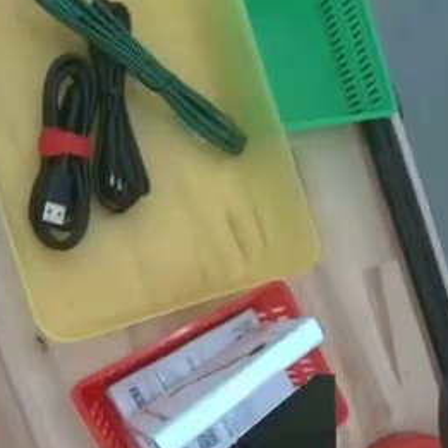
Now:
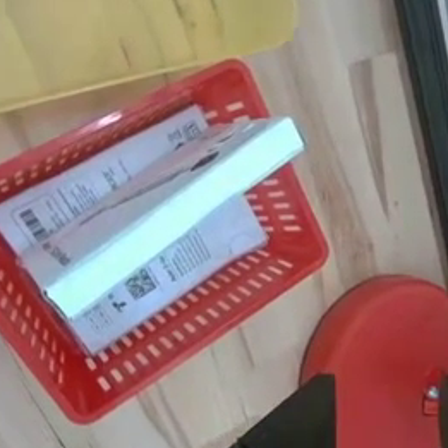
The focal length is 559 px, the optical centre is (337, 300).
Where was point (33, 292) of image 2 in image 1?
[131, 446]
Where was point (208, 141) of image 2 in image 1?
[259, 334]
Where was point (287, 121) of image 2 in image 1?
[314, 319]
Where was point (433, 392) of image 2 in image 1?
out of view
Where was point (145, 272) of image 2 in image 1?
[211, 430]
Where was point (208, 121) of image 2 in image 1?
[259, 319]
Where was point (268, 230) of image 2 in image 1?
hidden
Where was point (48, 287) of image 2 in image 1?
[155, 436]
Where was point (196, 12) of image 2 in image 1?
[252, 247]
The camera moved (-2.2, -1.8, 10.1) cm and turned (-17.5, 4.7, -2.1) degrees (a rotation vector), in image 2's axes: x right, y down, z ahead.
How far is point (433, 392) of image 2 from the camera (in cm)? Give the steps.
Match in image 1: out of view, so can't triangulate
Estimated depth ≈ 36.6 cm
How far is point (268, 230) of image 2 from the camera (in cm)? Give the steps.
Match in image 1: hidden, so can't triangulate
Estimated depth ≈ 32.5 cm
